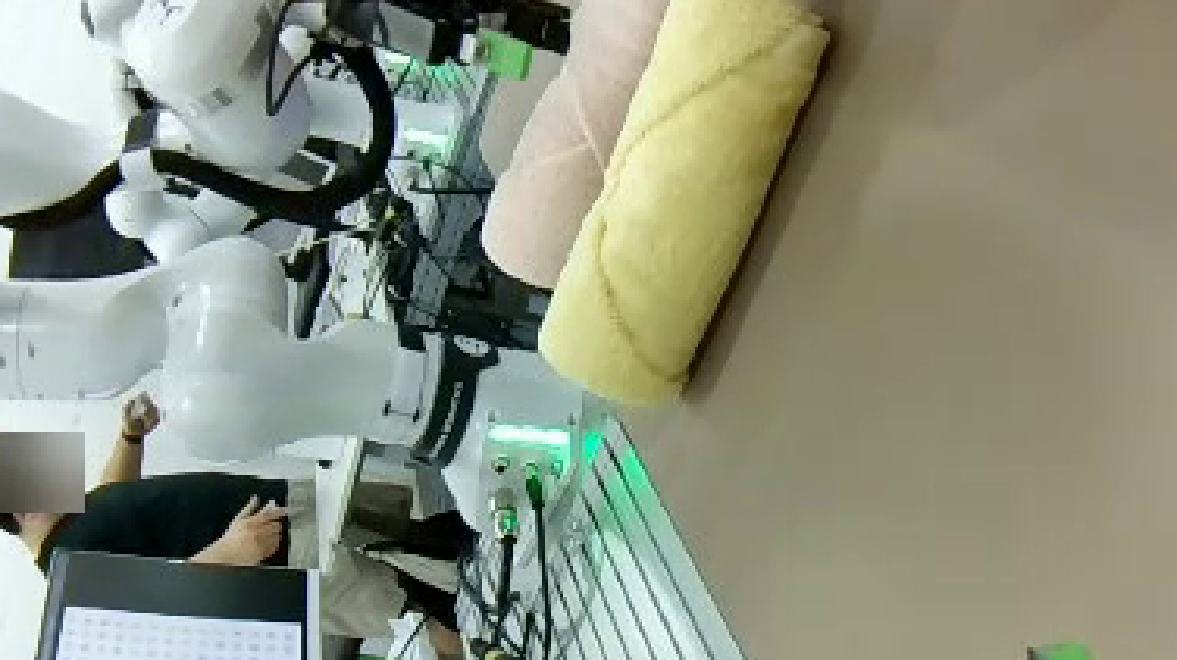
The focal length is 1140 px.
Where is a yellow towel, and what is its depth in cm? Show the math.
Pixel: (730, 70)
Endpoints: (618, 150), (758, 205)
Apparent span = √((758 − 618)² + (205 − 150)²) = 150 px
True span ≈ 7.2 cm
Depth = focal length × true span / apparent span = 1140 × 7.2 / 150 = 54.7 cm
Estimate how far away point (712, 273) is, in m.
0.547
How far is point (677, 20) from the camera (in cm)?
51.5
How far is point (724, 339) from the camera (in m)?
0.562
